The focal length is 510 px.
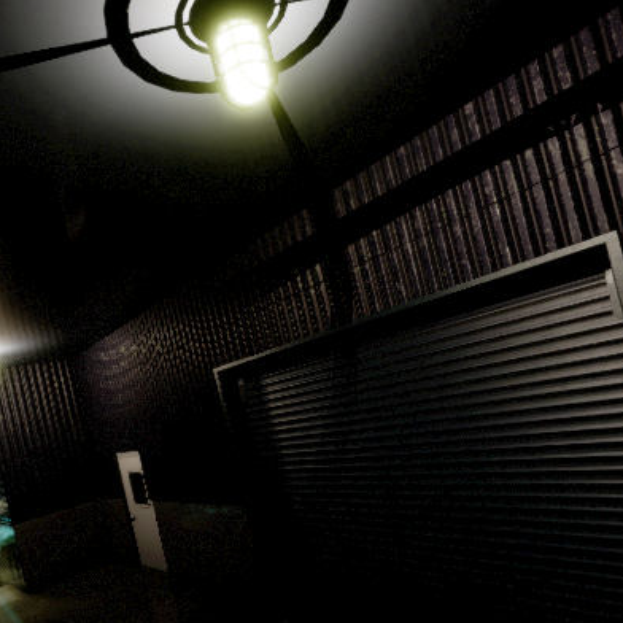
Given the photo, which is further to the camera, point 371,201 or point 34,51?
point 371,201

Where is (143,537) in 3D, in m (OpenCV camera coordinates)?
(-3.53, 4.78, 9.85)

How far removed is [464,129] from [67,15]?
10.2ft

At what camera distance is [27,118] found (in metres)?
2.97

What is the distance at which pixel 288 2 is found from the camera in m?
2.78

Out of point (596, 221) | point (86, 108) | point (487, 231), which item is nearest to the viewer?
point (86, 108)

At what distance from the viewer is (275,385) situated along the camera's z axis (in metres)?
6.79

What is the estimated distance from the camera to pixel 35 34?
96.1 inches

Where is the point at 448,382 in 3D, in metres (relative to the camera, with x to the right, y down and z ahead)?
(1.29, 0.71, 5.00)

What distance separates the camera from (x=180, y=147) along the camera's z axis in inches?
149

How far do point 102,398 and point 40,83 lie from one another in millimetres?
8831

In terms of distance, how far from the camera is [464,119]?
4.49m

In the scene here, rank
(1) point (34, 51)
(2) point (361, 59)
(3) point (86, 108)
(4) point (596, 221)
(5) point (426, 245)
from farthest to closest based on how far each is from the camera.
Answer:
(5) point (426, 245)
(4) point (596, 221)
(2) point (361, 59)
(3) point (86, 108)
(1) point (34, 51)

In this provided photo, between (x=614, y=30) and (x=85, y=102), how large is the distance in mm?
3350

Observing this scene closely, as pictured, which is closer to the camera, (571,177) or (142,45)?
(142,45)

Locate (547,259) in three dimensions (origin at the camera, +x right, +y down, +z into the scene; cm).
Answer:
(170, -34, 404)

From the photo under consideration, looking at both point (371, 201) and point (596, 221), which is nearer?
point (596, 221)

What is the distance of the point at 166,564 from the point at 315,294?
687 centimetres

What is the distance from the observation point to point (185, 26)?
2704mm

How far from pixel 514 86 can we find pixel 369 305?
2.10 m

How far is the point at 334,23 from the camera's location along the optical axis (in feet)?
9.99

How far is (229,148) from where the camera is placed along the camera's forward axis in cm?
403

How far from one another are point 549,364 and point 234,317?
12.7 feet
